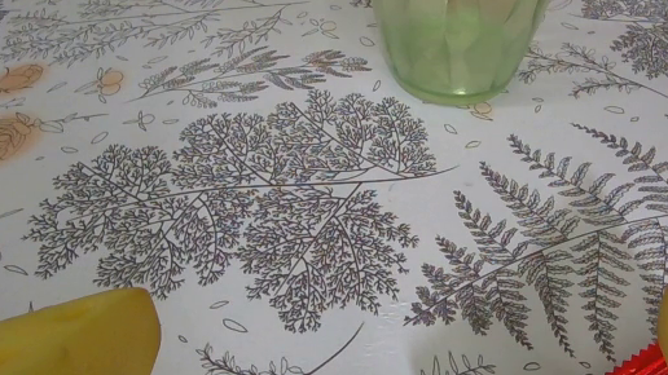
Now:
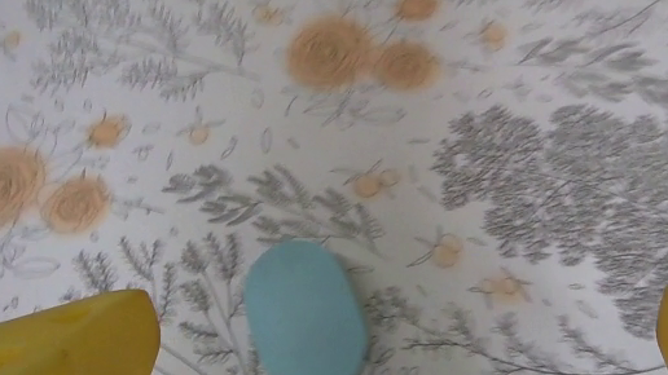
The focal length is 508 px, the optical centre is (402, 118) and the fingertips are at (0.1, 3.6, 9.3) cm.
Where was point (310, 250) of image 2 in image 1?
out of view
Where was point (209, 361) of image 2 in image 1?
out of view
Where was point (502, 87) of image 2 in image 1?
[121, 124]
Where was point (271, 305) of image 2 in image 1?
out of view
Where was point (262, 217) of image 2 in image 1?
out of view
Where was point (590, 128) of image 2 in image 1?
[225, 132]
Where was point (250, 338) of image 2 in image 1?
out of view
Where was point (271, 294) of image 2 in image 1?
out of view
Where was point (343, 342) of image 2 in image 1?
out of view
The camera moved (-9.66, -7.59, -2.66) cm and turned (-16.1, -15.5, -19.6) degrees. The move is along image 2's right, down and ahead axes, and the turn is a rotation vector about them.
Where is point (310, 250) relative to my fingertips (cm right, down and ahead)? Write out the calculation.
In image 1: out of view, so can't triangulate
Depth by eye ~ 20.2 cm
Right of the camera = (x - centre x) * depth / focal length = (310 - 402) * 20.2 / 508 = -3.7 cm
Down from the camera = (y - centre y) * depth / focal length = (250 - 118) * 20.2 / 508 = 5.2 cm
From the fingertips = (right, down, depth) - fingertips = (-3.7, 5.2, 20.2) - (0.1, 3.6, 9.3) = (-3.8, 1.6, 10.9) cm
Between the fingers? no
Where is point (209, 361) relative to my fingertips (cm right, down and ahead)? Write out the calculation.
In image 1: out of view, so can't triangulate
Depth by eye ~ 20.8 cm
Right of the camera ~ -8.0 cm
Down from the camera ~ 10.1 cm
From the fingertips = (right, down, depth) - fingertips = (-8.0, 10.1, 20.8) - (0.1, 3.6, 9.3) = (-8.1, 6.5, 11.5) cm
Between the fingers? no
